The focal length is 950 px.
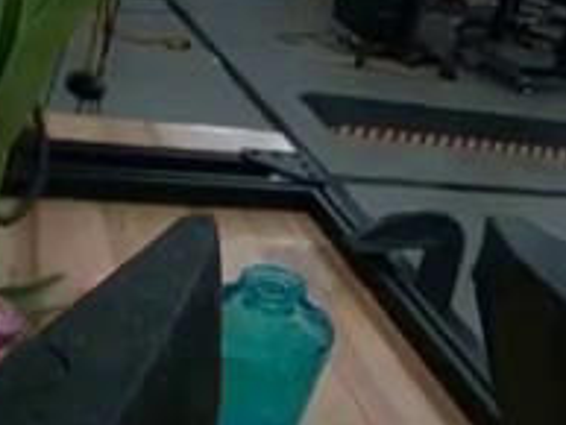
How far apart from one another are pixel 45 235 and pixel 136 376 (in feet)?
1.985

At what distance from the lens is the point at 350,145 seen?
131.60 inches

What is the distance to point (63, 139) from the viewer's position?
0.796m

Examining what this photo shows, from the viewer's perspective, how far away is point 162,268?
89 mm

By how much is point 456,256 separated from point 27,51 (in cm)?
52.9

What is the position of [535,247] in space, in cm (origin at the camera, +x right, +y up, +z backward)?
(2.5, -0.3, -9.6)

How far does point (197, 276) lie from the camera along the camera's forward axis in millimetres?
86

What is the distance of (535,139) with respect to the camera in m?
3.852

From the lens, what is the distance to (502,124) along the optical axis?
3926 mm

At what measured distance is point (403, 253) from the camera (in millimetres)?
729

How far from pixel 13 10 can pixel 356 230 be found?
506 millimetres

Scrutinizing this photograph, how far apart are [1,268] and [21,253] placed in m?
0.024

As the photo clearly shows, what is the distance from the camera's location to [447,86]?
4.268 metres

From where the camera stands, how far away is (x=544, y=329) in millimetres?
89

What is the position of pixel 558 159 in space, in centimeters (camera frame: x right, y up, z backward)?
(105.4, 20.8, -367.7)

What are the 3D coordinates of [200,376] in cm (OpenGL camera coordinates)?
(-0.7, -1.4, -8.7)
